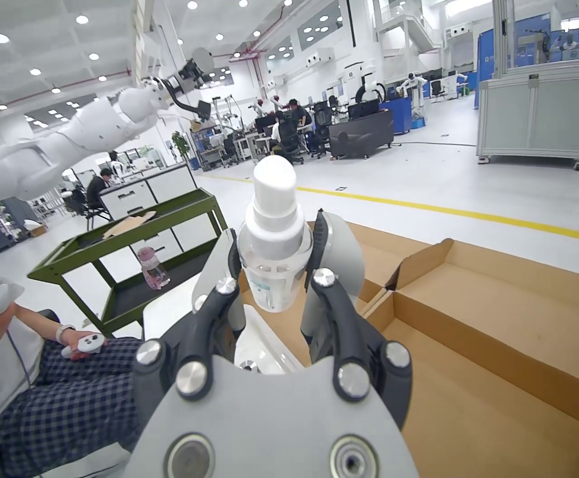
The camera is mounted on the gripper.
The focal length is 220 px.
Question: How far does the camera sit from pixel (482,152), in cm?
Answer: 209.5 cm

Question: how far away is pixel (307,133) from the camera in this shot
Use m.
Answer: 4.477 m

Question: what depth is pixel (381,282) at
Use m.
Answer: 0.416 m

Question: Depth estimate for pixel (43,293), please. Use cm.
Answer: 228.7 cm

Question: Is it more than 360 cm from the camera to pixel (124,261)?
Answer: nope

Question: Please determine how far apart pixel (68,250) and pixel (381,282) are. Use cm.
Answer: 116.1 cm

